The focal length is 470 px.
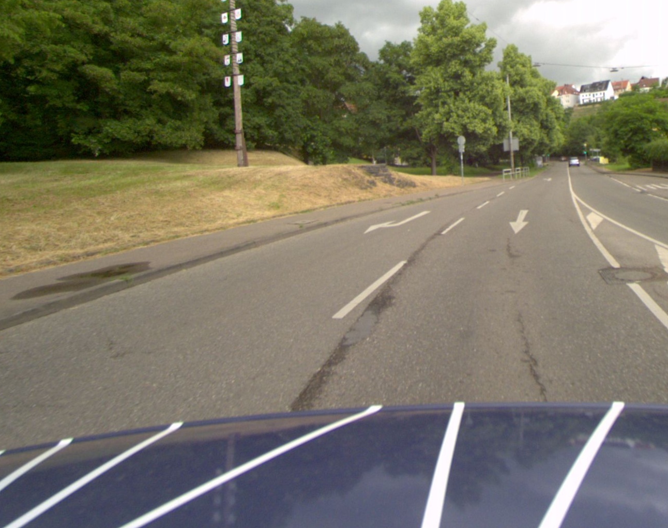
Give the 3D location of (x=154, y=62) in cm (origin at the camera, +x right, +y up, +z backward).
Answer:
(-1046, 1229, -3063)

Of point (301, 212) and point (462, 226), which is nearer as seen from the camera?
point (462, 226)

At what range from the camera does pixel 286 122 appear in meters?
40.8

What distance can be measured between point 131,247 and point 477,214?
929 cm

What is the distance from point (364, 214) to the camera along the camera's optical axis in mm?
15630

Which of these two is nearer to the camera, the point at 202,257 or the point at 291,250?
the point at 202,257

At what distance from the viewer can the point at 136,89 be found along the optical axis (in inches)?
1359

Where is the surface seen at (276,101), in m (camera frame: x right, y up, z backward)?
(-4.35, 13.08, -38.86)

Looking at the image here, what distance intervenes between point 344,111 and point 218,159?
21722 mm

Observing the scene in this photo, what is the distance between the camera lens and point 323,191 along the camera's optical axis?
1961 centimetres

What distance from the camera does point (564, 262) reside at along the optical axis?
7151mm

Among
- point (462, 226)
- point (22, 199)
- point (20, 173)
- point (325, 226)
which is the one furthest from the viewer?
point (20, 173)

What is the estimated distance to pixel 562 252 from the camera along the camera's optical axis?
7947 mm

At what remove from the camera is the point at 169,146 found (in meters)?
32.2

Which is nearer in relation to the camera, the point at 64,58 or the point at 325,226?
the point at 325,226

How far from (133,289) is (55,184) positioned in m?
13.1

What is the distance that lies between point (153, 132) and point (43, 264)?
24.9 metres

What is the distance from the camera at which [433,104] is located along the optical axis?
3582cm

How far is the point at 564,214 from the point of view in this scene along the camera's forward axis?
41.8 feet

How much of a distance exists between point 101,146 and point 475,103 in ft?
81.2

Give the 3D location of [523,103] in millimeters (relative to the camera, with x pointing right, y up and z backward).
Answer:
(20422, 17048, -46126)

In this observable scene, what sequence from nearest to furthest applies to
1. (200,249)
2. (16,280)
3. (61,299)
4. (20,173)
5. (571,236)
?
(61,299)
(16,280)
(571,236)
(200,249)
(20,173)

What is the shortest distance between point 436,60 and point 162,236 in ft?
102
